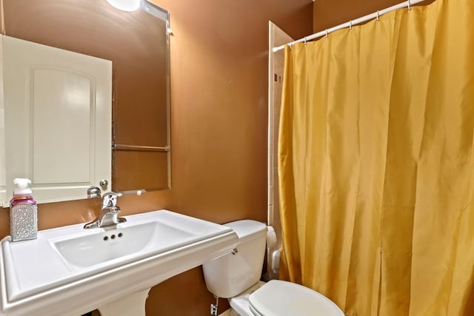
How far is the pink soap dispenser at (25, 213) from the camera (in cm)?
73.4
